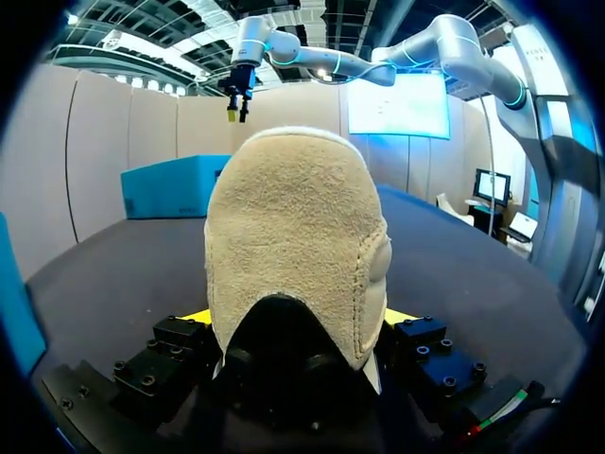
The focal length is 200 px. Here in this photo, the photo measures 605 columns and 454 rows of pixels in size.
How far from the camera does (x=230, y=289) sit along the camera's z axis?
6.1 cm

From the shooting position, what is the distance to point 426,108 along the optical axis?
1.277 metres

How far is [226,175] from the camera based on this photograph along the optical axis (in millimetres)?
63

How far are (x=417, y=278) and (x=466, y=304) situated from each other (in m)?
0.066

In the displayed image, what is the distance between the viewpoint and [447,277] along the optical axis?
18.2 cm

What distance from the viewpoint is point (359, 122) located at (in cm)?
176.5

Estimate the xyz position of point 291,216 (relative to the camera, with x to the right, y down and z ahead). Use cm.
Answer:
(-0.3, -0.5, 6.0)

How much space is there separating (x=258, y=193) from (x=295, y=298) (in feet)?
0.111

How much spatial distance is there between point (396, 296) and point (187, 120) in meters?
2.819

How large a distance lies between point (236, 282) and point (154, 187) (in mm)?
490

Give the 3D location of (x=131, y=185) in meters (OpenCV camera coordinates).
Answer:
(-0.459, -0.124, 0.387)

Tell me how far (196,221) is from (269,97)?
2.491m

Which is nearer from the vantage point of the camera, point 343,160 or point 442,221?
point 343,160

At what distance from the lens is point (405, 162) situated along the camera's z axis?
1.933 metres

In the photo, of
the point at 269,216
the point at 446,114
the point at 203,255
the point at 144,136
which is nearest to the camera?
the point at 269,216

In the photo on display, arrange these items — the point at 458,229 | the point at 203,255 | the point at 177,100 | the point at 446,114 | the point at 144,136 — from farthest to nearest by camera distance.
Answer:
the point at 177,100 > the point at 144,136 > the point at 446,114 > the point at 458,229 > the point at 203,255

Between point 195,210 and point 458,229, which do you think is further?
point 195,210

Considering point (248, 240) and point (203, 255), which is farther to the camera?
point (203, 255)

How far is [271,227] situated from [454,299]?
193mm

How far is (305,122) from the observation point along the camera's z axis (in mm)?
2162

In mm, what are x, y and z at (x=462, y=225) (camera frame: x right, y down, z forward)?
(379, -14, 357)

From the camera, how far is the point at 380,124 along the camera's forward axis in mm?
1636

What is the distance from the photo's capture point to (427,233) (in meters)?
0.314
